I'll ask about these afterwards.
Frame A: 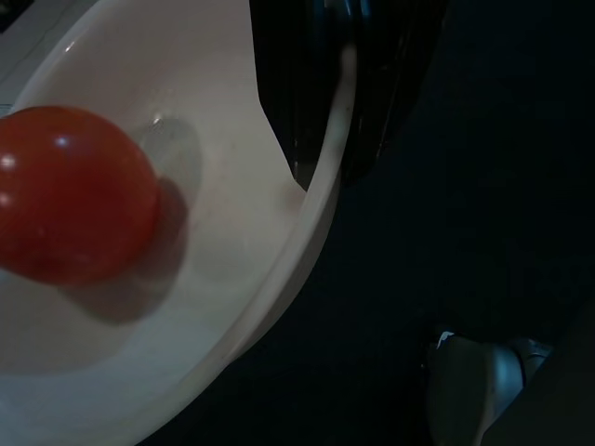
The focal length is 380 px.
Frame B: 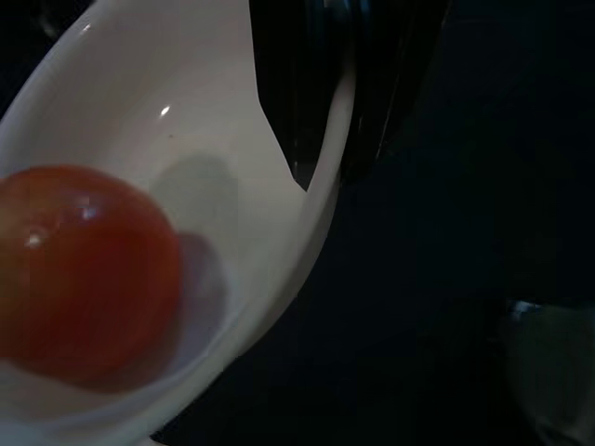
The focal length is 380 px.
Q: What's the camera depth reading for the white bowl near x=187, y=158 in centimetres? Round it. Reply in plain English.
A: The scene depth at the white bowl near x=187, y=158 is 14 cm.
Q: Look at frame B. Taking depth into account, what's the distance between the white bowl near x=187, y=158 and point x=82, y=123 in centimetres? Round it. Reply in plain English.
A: Straight-line distance, the white bowl near x=187, y=158 to point x=82, y=123: 5 cm.
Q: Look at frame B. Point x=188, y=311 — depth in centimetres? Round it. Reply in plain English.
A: The z-distance from the camera to point x=188, y=311 is 11 cm.
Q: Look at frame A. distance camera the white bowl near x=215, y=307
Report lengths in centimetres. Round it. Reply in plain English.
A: Relative to the camera, the white bowl near x=215, y=307 sits at a depth of 11 cm.
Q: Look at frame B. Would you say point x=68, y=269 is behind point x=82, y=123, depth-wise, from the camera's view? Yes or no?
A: No
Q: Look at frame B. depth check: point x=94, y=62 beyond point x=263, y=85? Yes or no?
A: Yes
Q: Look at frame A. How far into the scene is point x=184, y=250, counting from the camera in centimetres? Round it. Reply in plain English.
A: The range from the camera to point x=184, y=250 is 13 cm.
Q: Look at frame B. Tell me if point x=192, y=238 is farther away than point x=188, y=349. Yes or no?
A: Yes
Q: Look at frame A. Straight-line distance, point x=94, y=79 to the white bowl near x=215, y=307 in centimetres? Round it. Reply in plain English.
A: Taking depth into account, point x=94, y=79 and the white bowl near x=215, y=307 are 10 cm apart.
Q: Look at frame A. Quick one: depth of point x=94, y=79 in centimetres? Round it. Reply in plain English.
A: The image puts point x=94, y=79 at a depth of 14 cm.
